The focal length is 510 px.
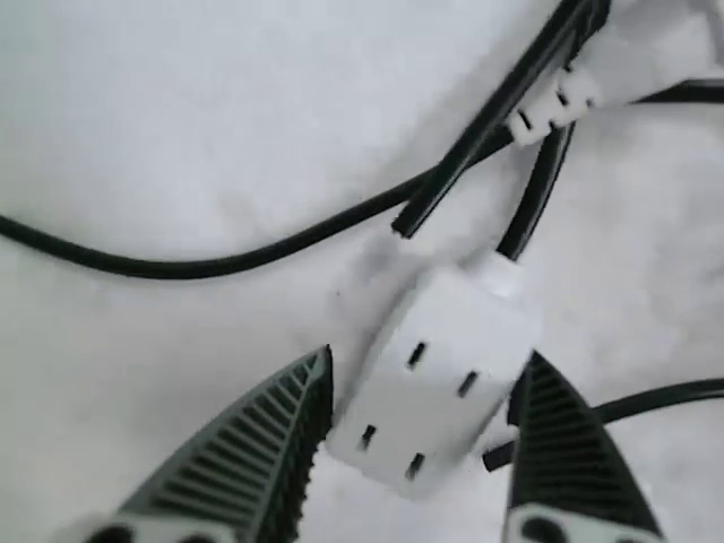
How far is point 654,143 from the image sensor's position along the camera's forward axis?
11.3cm

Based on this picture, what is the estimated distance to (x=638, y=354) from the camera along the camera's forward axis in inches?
5.24

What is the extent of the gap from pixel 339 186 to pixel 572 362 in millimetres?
76

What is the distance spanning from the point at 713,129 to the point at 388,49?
0.07 metres

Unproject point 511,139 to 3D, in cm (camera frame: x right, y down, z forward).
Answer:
(3.5, -2.7, 11.3)

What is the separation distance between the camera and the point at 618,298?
0.13 meters

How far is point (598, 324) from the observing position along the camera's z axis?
130mm

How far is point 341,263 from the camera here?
0.416 feet

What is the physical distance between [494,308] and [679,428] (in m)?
0.07

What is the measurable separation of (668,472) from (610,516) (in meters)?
0.09

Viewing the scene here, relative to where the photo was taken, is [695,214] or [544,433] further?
[695,214]

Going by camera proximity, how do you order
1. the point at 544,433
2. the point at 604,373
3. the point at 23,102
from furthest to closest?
the point at 604,373 > the point at 23,102 > the point at 544,433

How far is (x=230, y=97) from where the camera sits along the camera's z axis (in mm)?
114

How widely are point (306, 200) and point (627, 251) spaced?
0.254ft

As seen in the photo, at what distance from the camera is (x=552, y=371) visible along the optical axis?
0.369 feet

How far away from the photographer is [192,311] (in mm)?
133

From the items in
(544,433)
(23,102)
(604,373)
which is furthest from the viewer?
(604,373)

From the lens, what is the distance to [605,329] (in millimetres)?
131

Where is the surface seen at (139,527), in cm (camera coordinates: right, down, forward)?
(-3.1, 3.9, 7.6)

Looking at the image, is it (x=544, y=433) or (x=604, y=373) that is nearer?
(x=544, y=433)

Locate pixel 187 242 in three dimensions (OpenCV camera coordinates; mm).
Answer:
(-40, -5, 127)

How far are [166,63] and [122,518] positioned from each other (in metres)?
0.09

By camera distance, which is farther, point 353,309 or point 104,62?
point 353,309
